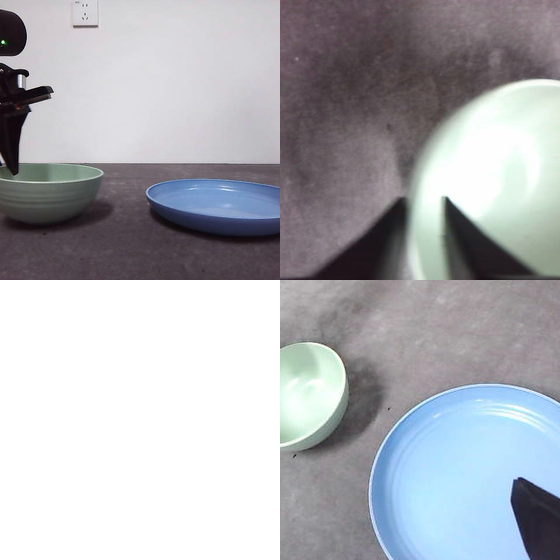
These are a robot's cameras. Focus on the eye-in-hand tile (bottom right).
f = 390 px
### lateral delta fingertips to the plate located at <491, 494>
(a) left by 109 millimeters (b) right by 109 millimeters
b

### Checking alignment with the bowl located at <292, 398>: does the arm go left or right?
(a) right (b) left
b

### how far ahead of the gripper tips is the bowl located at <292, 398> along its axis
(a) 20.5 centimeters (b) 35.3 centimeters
b

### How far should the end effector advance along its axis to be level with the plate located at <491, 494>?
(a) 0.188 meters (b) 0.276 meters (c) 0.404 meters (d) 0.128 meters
a

